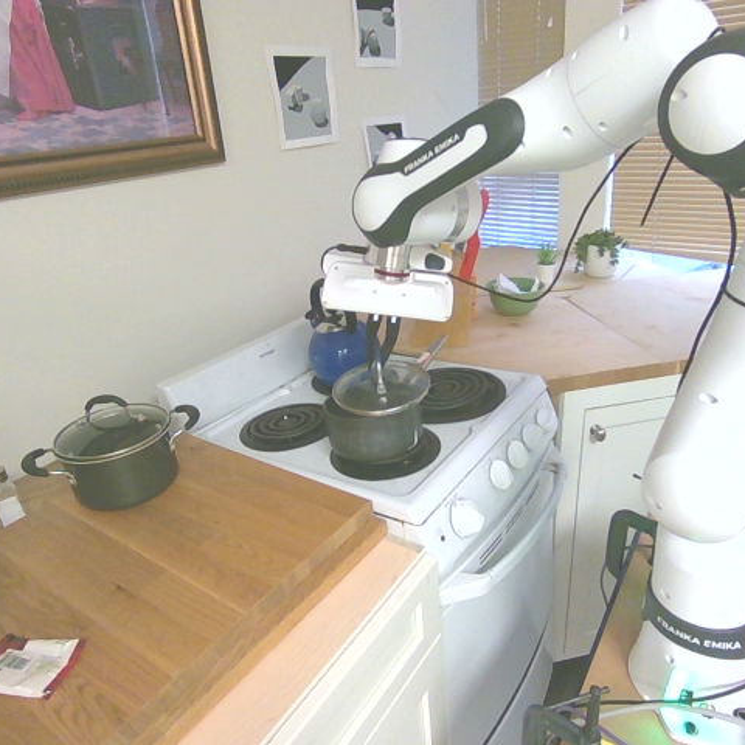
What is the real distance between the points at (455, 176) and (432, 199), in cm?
4.4
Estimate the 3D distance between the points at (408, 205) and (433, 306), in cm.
24.6
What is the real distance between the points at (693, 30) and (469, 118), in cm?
21.4
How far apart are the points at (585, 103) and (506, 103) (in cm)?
8.1
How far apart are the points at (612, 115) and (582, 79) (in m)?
0.04
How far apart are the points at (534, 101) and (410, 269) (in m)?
0.32
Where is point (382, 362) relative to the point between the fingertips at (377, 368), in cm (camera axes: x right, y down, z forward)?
0.7, -1.0, -1.6
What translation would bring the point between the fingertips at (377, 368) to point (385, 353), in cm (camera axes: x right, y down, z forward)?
1.2, -2.4, -2.2
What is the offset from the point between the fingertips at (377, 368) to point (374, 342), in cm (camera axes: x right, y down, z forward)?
-0.5, -4.1, -2.9
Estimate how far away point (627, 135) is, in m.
0.60
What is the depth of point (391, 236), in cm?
75.5
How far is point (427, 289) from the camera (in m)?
0.94
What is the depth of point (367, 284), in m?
0.93
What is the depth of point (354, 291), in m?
0.93
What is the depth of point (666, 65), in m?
0.54
